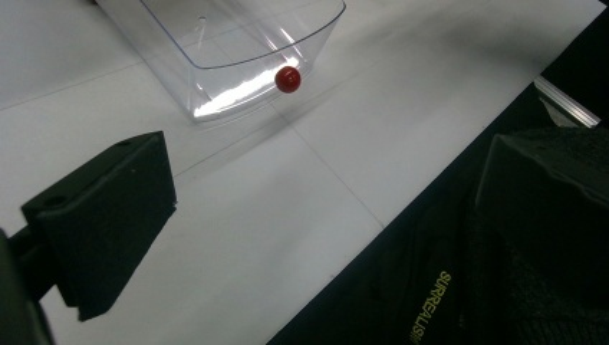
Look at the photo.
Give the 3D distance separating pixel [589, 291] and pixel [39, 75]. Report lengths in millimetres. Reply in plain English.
That's roughly 280 millimeters.
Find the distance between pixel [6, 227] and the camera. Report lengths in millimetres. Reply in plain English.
Around 156 millimeters.
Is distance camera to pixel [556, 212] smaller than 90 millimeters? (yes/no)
Yes
